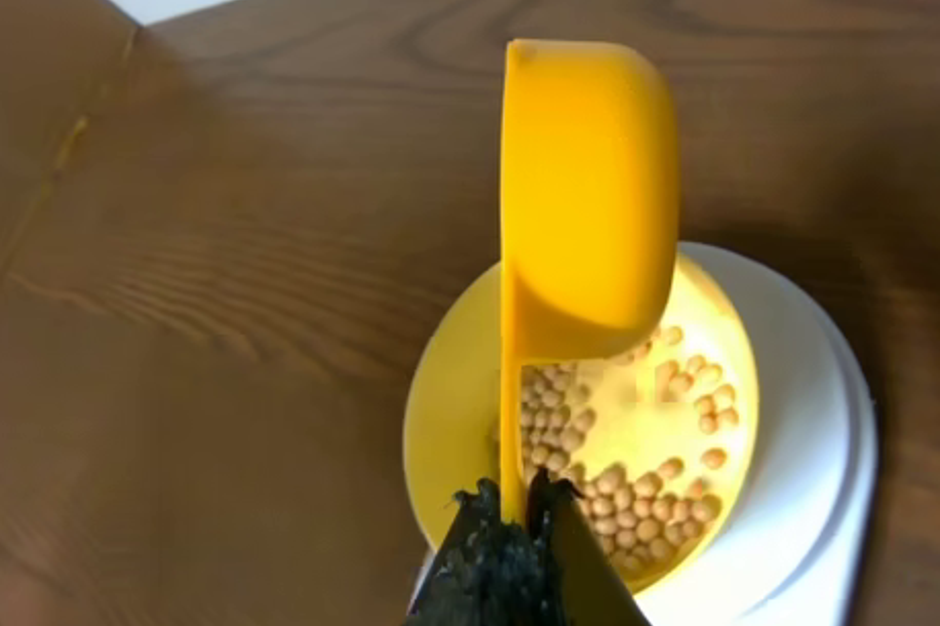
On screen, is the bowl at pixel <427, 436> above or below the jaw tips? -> Above
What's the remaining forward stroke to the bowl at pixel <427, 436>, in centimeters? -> Approximately 12.1 cm
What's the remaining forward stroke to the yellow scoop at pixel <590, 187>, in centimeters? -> Approximately 2.8 cm
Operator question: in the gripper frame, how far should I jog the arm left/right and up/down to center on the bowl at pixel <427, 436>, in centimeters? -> 2.5 cm to the left; 6.6 cm down
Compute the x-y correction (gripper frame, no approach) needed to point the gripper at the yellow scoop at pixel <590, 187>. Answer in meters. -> 0.014 m to the right; 0.046 m up
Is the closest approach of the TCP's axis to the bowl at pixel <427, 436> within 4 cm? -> No
